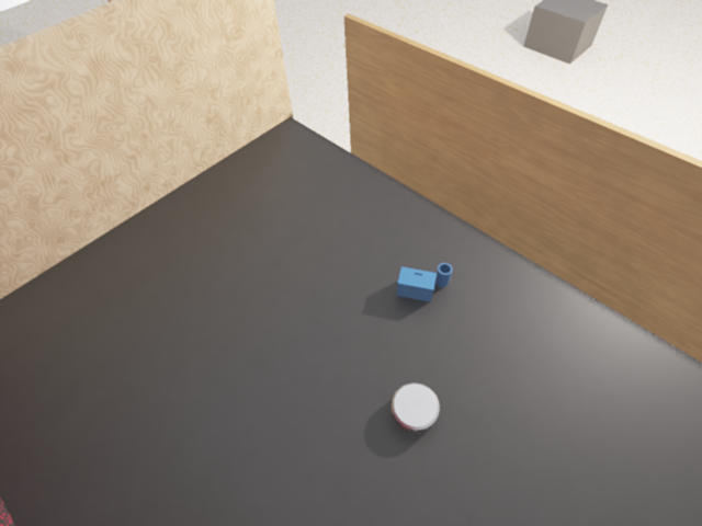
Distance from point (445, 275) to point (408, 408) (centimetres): 29.3
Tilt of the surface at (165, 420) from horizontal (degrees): 0
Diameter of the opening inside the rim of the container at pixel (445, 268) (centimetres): 2.4
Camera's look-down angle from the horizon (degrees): 54
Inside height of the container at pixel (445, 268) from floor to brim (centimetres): 4.7
